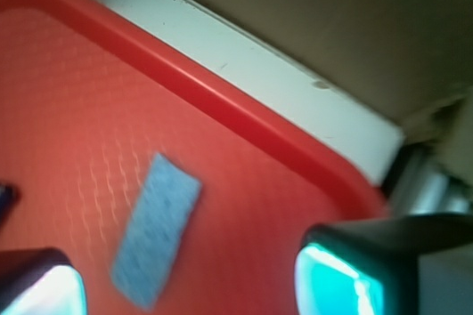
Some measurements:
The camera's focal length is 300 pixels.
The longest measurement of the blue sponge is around 2.6 inches.
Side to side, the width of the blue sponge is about 1.0 inches.
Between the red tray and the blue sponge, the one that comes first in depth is the blue sponge.
